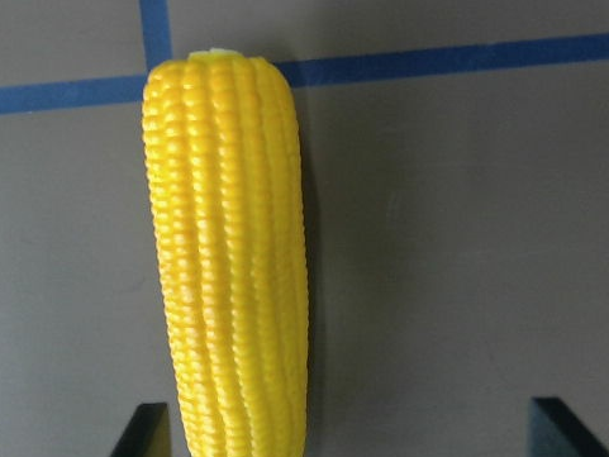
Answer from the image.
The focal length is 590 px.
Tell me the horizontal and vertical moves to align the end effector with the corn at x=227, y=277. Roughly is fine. Left: 3 cm / up: 3 cm.
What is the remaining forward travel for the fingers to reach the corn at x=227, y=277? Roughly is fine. 2 cm.
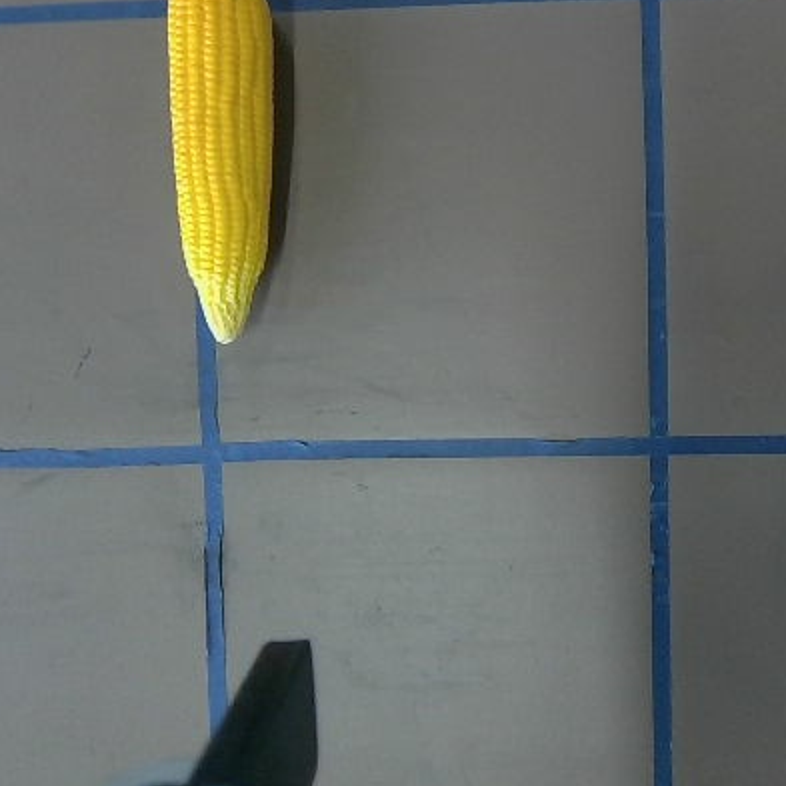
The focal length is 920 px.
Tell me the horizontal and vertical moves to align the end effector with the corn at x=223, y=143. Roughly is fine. Left: 16 cm / up: 11 cm.
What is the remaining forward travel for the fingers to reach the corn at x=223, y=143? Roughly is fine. 30 cm.
